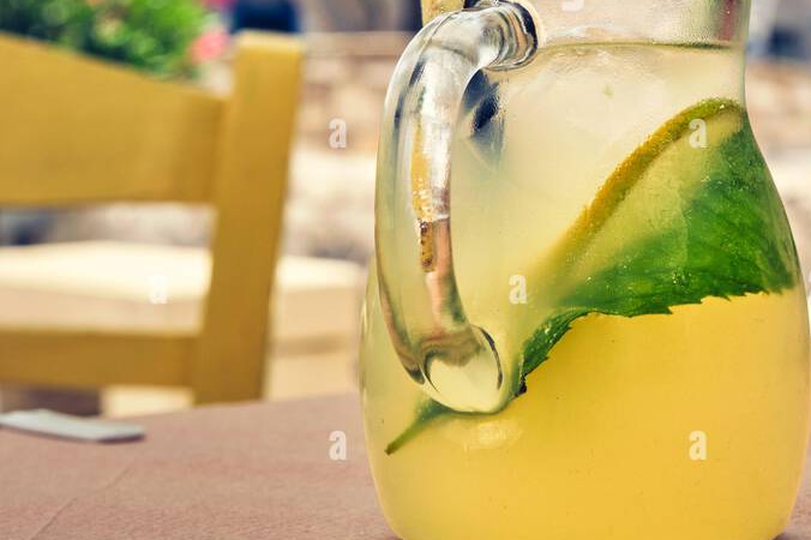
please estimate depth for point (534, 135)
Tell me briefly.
Roughly 49.4 centimetres from the viewpoint.
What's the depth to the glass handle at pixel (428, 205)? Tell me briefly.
That's 45.6 centimetres.
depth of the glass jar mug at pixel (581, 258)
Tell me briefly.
48.3 centimetres or so.
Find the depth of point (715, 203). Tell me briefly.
Around 49.7 centimetres.
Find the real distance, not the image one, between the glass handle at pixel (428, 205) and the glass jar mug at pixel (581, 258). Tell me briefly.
Just about 4.2 centimetres.
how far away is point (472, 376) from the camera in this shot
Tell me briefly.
46.4 centimetres.
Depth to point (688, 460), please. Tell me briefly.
I'd say 48.2 centimetres.
